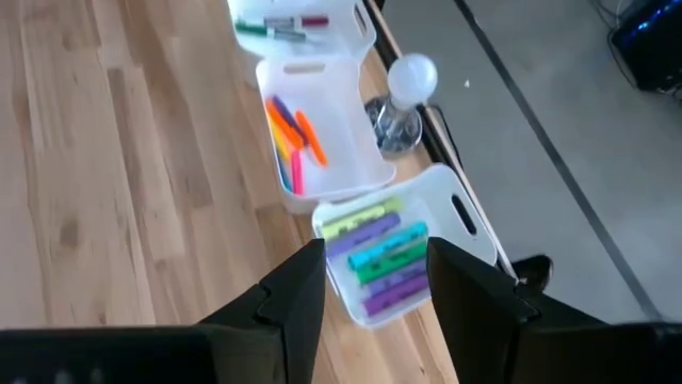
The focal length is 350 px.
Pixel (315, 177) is 0 mm above the tabletop.
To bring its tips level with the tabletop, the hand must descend 321 mm.
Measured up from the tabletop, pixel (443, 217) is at 34 mm.
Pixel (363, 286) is 15 mm above the tabletop.
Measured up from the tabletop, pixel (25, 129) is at 0 mm.
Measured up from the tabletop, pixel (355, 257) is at 20 mm.
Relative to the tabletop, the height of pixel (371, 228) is 18 mm.
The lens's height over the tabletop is 423 mm.
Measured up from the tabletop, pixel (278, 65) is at 65 mm.
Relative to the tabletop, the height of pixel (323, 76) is 43 mm.
